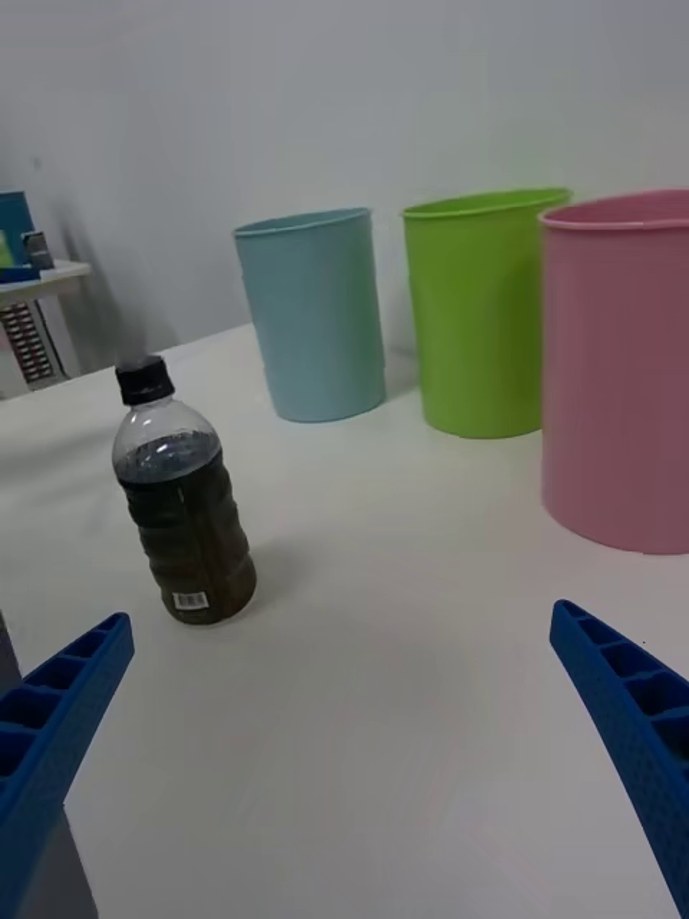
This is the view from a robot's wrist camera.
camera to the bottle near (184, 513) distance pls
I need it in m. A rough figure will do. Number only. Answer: 0.35
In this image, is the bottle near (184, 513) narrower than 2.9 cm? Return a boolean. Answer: False
